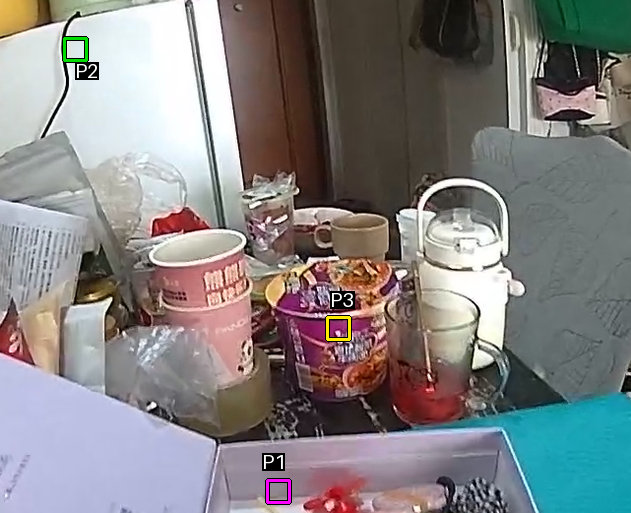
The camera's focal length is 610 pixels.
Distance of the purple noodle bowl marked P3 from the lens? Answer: around 0.559 meters
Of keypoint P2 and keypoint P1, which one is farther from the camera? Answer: keypoint P2
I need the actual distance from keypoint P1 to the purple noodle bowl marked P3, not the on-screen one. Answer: around 0.171 meters
